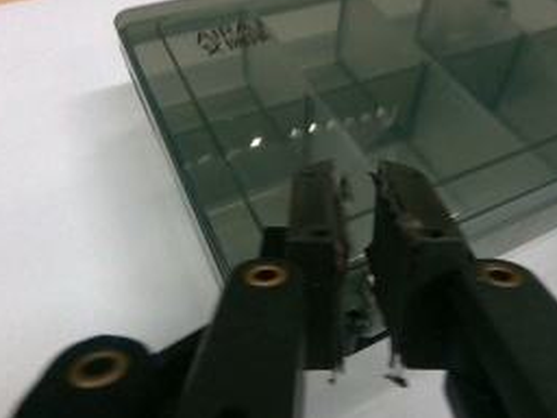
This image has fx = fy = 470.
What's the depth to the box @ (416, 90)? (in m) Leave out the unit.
0.173

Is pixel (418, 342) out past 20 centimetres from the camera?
No.

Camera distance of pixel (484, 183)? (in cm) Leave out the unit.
12.7

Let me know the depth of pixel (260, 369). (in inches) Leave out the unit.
2.1

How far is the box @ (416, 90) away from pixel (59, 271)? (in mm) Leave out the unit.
141

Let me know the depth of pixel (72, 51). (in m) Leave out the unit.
0.237

